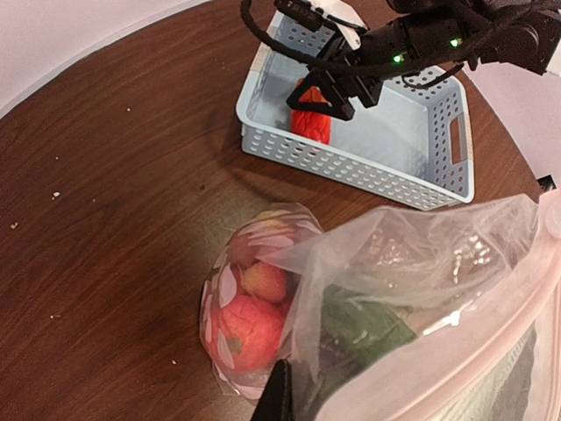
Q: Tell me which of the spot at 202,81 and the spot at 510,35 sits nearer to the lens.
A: spot at 510,35
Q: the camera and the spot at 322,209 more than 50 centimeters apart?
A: no
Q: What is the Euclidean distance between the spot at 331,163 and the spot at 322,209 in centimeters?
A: 6.3
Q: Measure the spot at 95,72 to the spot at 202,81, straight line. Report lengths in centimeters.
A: 16.1
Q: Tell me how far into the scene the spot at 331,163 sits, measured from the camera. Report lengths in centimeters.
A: 31.1
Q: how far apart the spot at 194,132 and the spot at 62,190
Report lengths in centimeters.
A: 17.7
